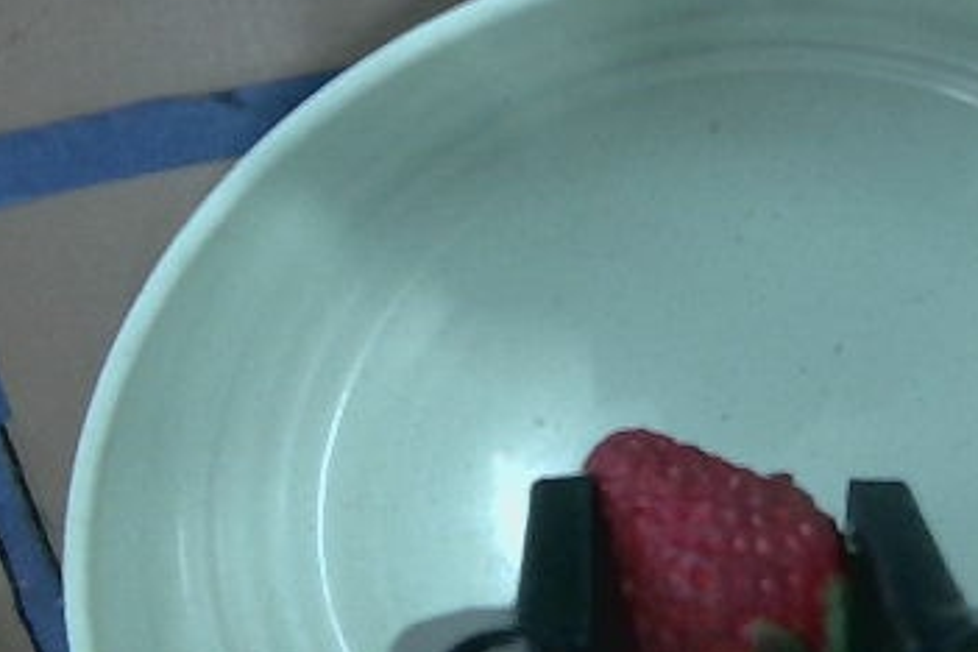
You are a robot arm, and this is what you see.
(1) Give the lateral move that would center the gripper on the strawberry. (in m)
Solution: Left by 0.001 metres
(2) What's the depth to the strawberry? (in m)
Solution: 0.141 metres
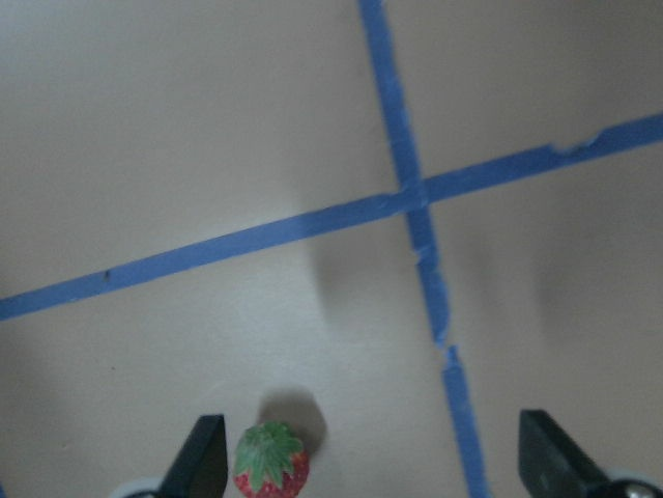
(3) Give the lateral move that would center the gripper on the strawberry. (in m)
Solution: Left by 0.038 metres
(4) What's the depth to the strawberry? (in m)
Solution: 0.196 metres
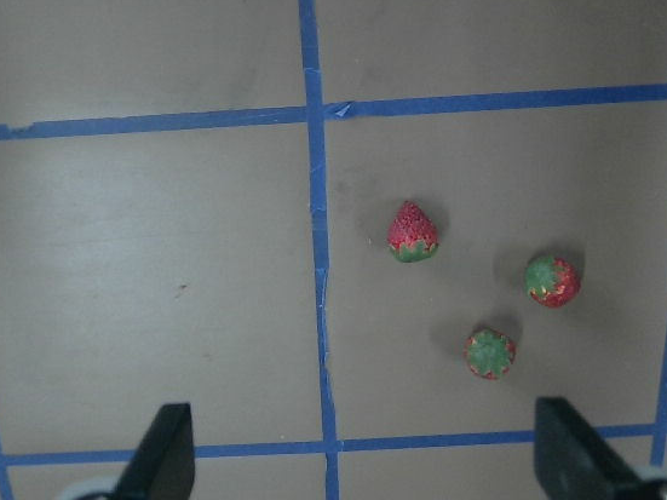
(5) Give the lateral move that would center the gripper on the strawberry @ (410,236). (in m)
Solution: Right by 0.042 metres
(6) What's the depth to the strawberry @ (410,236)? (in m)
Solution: 0.335 metres
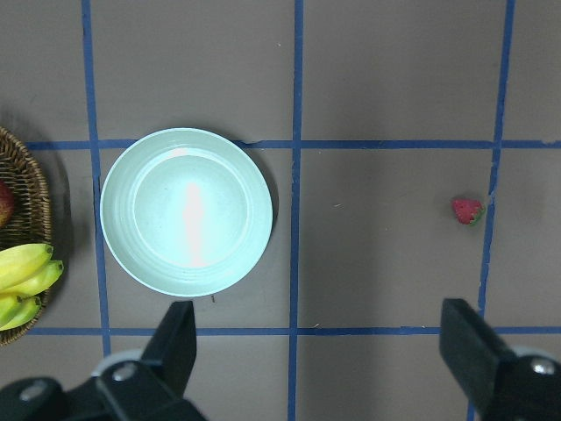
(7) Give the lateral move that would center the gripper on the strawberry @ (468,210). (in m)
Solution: Right by 0.191 metres
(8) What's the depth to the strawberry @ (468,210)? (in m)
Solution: 0.475 metres
